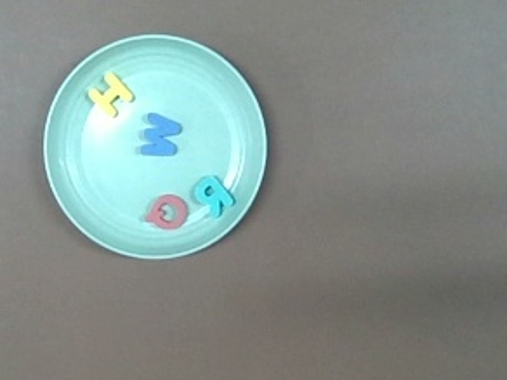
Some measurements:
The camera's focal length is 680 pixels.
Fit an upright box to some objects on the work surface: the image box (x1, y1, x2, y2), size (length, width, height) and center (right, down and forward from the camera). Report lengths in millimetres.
- mint green plate: [43, 35, 267, 259]; [195, 194, 21]; [-90, -38, 614] mm

